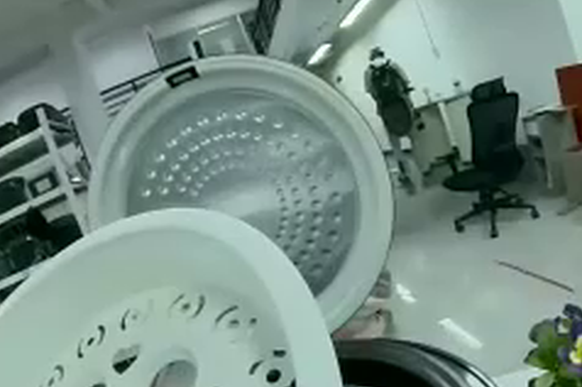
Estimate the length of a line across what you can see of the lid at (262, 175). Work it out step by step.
Real span: about 25.8 cm
Edges: (120, 114), (392, 231)
Span in the image = sqrt((392 - 120)^2 + (231 - 114)^2) = 296 px
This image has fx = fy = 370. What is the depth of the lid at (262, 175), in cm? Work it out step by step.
Distance from the camera = focal length * real span / span in the image = 370 * 25.8 / 296 = 32.2 cm
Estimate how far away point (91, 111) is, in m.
2.66
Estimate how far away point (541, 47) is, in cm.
273.0
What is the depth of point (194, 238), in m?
0.15
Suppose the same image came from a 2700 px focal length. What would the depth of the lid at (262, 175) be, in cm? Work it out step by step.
Distance from the camera = focal length * real span / span in the image = 2700 * 25.8 / 296 = 235.3 cm
